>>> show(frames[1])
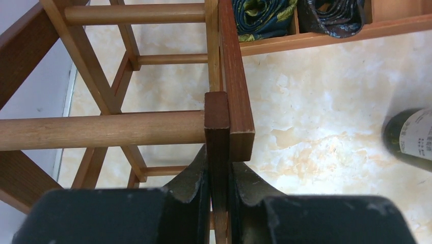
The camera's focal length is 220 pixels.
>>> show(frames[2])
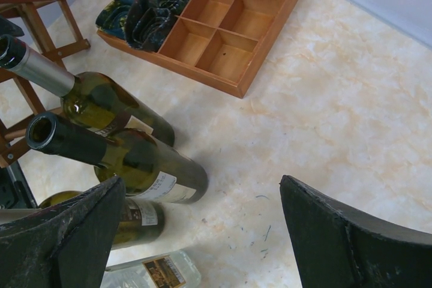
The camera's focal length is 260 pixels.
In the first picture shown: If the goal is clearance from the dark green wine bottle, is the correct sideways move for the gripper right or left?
left
